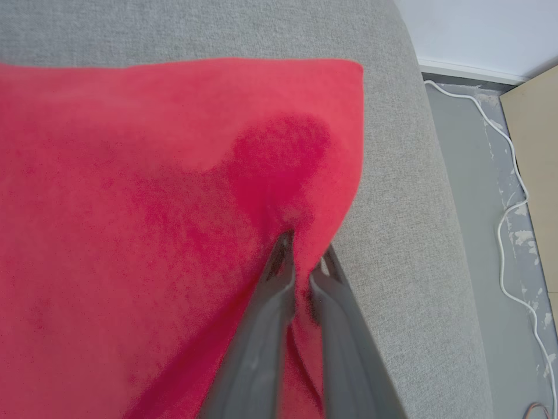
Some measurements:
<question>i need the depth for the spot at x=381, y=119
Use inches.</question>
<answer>8.8 in.</answer>
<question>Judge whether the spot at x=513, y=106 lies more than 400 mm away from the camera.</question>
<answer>Yes.</answer>
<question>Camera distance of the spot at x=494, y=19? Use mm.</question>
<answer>429 mm.</answer>
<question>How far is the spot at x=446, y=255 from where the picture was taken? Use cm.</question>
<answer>21.7 cm.</answer>
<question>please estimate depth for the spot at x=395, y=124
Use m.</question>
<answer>0.229 m.</answer>
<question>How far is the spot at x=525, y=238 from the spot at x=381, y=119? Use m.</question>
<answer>0.650 m.</answer>
